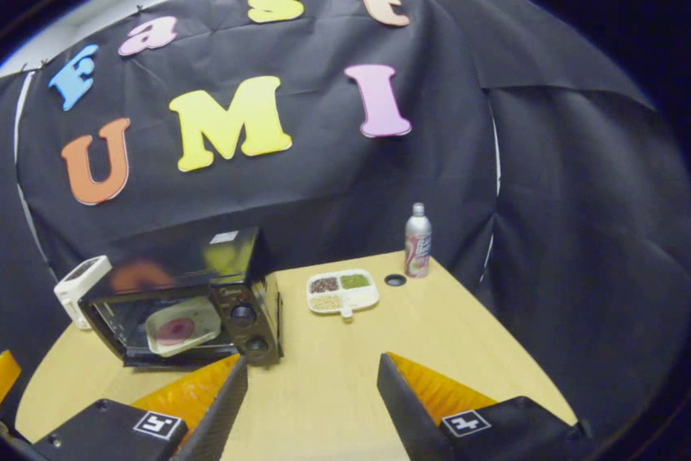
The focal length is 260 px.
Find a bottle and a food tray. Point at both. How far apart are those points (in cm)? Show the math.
Bottle: pixel (420, 227), depth ≈ 56.4 cm
Food tray: pixel (332, 296), depth ≈ 57.7 cm
Offset in the image plane ≈ 27.1 cm
Depth offset = 57.7 - 56.4 = 1.3 cm
Straight-line distance = sqrt(offset in the image plane^2 + depth offset^2) = sqrt(27.1^2 + 1.3^2) = 27.1 cm
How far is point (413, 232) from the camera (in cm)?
57.2
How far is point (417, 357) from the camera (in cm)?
38.9
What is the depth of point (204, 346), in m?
0.427
